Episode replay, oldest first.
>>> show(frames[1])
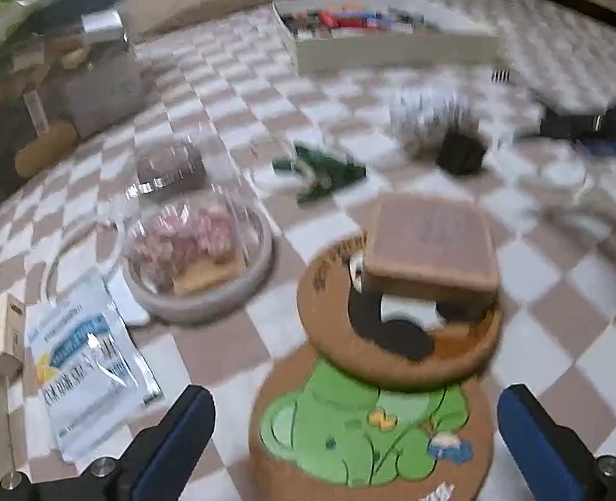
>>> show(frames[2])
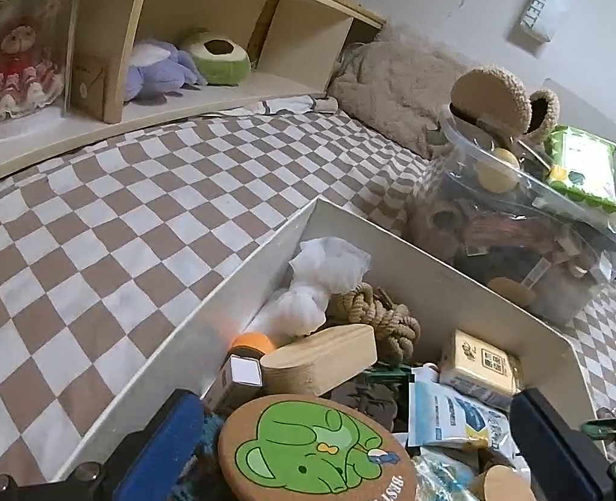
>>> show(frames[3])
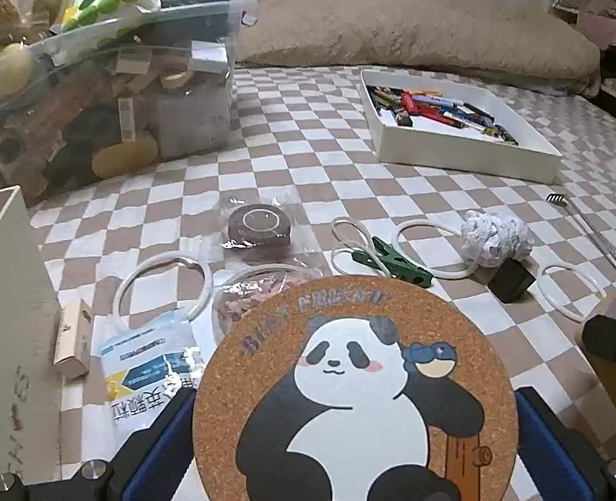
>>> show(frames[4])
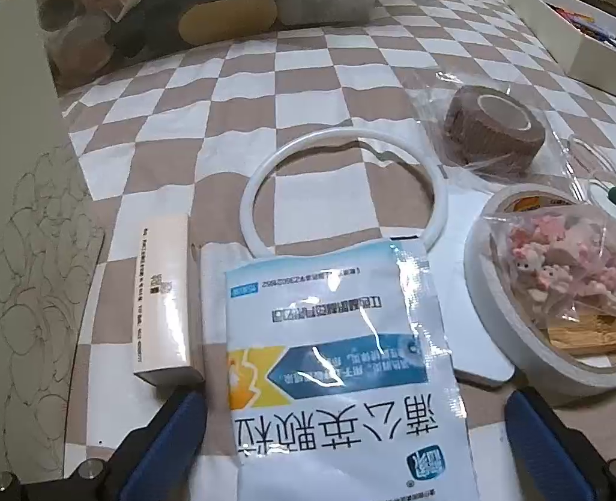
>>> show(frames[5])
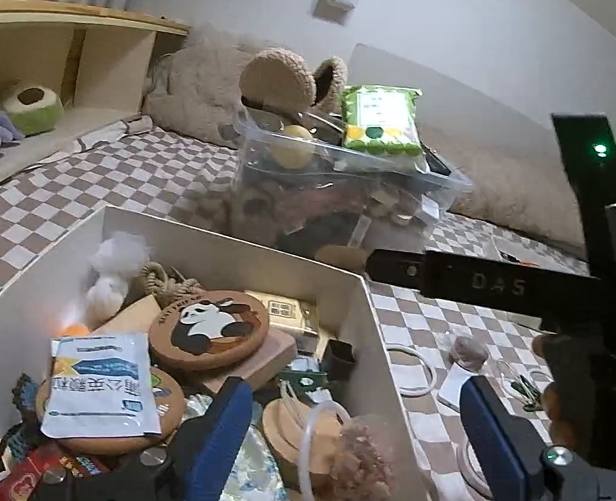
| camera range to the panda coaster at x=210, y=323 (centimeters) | 26.8 |
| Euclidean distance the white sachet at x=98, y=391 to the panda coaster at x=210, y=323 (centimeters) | 10.8 |
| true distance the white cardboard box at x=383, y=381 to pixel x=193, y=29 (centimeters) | 125.2 |
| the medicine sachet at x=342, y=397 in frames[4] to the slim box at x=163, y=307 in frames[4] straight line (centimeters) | 5.7 |
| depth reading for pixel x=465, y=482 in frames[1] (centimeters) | 10.5 |
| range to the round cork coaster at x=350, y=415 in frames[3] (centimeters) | 8.8 |
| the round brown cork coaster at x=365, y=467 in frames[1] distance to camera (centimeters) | 11.6 |
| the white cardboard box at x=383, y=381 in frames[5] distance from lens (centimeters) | 23.6 |
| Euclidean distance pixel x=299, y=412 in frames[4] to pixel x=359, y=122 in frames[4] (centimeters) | 14.5 |
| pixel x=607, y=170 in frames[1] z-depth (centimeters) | 23.7 |
